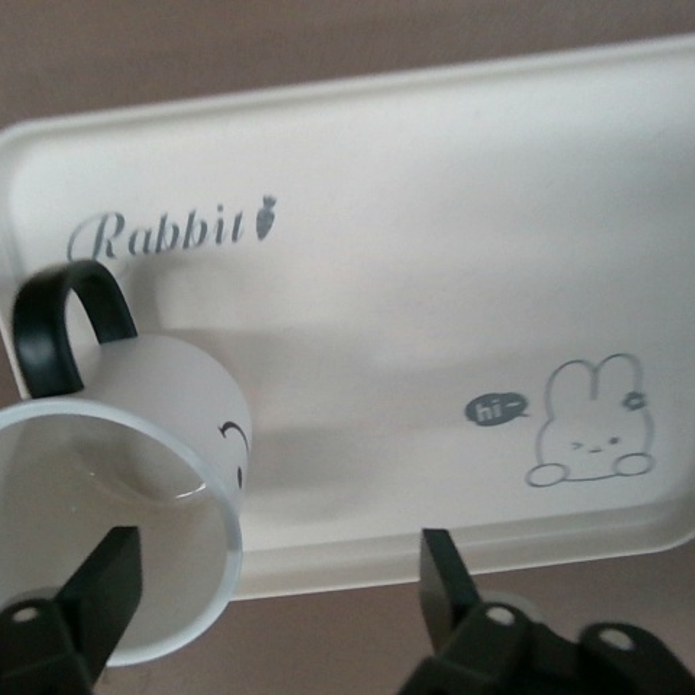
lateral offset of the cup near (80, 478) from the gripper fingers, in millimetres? 91 millimetres left, more or less.
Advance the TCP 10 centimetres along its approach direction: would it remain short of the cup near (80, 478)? No.
